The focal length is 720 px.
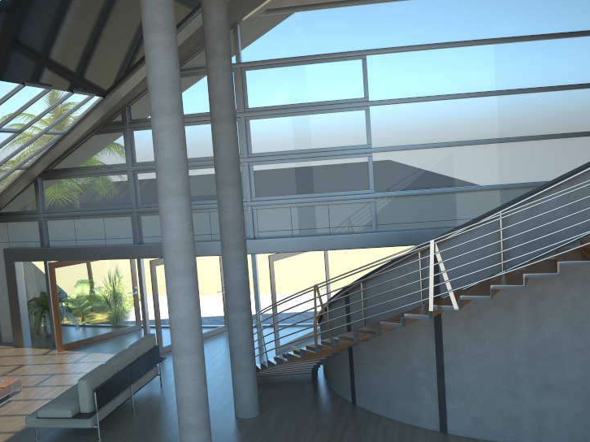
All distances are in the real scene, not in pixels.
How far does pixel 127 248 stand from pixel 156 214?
36.0 inches

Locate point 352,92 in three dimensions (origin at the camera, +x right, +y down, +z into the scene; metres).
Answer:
(1.10, -2.48, 14.01)

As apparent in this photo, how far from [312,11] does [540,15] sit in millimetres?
4278

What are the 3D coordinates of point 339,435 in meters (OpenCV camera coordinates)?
(0.60, 2.93, 9.83)

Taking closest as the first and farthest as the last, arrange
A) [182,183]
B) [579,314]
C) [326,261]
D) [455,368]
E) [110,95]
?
[182,183]
[579,314]
[455,368]
[110,95]
[326,261]

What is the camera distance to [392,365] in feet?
33.3

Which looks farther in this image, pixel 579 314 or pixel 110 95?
pixel 110 95

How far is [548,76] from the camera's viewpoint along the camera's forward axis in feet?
45.4

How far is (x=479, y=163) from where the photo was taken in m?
14.0

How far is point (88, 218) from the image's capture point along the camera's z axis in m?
15.5

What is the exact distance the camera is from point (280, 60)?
14.1 meters

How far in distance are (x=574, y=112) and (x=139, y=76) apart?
8.21 metres

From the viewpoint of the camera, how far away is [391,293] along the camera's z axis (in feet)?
32.9

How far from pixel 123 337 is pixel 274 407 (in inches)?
257

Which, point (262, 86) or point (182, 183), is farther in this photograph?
point (262, 86)

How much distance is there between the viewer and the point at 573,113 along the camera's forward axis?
45.5ft

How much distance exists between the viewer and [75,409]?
1005cm

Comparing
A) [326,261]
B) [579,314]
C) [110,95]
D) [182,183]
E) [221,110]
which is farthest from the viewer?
[326,261]

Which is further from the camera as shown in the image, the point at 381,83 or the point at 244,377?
the point at 381,83

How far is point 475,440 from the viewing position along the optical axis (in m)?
9.36

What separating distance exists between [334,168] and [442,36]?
3212 millimetres

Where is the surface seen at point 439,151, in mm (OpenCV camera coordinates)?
(2768, -1333, 13995)

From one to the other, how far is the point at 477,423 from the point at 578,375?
1.42 meters
